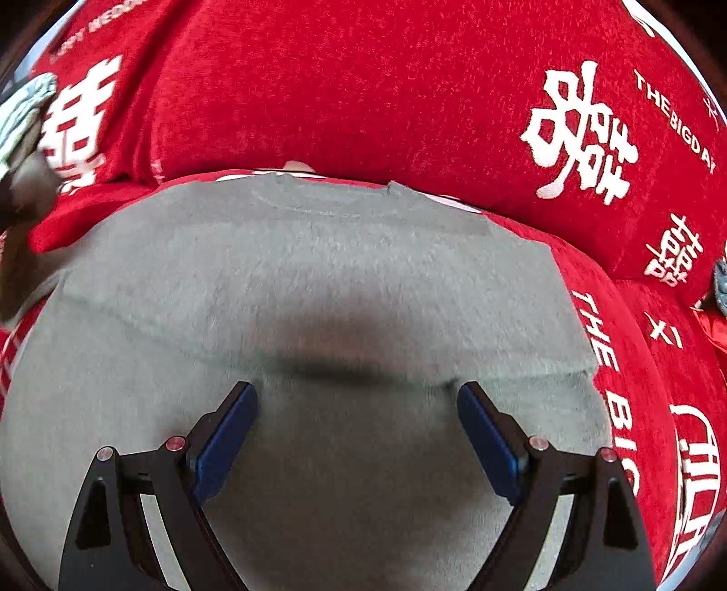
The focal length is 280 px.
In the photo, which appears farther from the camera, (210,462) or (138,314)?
(138,314)

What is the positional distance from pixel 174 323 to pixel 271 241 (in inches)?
3.60

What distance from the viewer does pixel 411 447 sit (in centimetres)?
10.6

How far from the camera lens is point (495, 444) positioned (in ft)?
0.24

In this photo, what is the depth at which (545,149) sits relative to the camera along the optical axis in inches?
8.30

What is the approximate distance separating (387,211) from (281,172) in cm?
16.7

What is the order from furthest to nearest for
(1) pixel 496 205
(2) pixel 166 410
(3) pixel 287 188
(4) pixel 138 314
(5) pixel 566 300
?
(1) pixel 496 205, (3) pixel 287 188, (5) pixel 566 300, (4) pixel 138 314, (2) pixel 166 410

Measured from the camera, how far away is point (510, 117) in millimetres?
201

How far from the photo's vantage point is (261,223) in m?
0.21

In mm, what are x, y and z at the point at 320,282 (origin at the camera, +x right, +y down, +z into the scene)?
(-22, -17, 167)

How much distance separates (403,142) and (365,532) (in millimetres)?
310

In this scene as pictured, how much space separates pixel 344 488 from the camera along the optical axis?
0.09 meters

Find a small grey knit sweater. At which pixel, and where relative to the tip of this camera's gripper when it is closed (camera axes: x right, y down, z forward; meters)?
[318,273], offset (-0.025, -0.059, 0.043)

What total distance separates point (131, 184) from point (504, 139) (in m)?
0.54

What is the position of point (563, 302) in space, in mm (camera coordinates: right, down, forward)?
(160, -6, 173)

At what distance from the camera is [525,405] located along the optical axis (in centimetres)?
12.0

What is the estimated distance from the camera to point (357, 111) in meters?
0.23

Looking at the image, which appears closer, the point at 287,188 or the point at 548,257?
the point at 548,257
